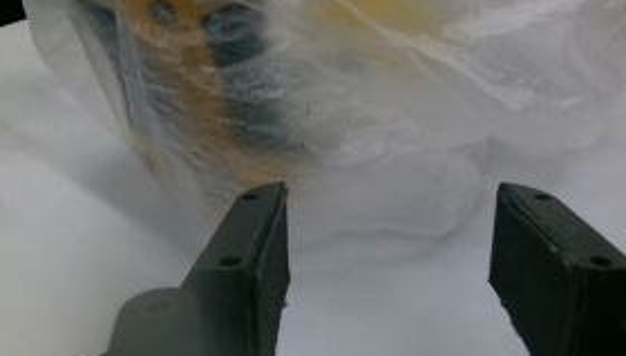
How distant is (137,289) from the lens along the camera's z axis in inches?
8.99

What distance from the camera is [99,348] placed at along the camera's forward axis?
20.6cm

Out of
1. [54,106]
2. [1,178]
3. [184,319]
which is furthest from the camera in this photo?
[54,106]

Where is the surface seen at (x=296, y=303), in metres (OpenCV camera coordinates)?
(-0.007, 0.055, 0.212)

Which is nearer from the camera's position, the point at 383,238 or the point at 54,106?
the point at 383,238

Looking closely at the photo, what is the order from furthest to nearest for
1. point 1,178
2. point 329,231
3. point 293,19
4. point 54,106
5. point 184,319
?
point 54,106, point 1,178, point 329,231, point 293,19, point 184,319

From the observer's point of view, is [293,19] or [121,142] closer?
[293,19]

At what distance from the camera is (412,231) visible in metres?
0.233

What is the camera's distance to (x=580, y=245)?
72 millimetres

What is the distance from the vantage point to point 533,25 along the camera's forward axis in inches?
7.88

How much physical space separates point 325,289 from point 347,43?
0.105 metres

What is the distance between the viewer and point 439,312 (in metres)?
0.198

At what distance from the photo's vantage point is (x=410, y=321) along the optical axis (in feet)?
0.645

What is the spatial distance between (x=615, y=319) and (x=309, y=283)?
16.2 cm

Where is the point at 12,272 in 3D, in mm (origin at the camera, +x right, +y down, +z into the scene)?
(-148, 47, 250)

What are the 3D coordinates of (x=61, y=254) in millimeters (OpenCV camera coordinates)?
(-127, 39, 255)

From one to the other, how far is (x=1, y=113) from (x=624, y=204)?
427 mm

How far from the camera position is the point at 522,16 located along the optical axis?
0.202 meters

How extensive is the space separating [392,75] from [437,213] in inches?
2.82

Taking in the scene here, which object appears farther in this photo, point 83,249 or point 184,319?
point 83,249

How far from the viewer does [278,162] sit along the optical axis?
21.0cm

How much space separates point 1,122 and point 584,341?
41.5cm

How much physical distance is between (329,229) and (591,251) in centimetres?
16.3
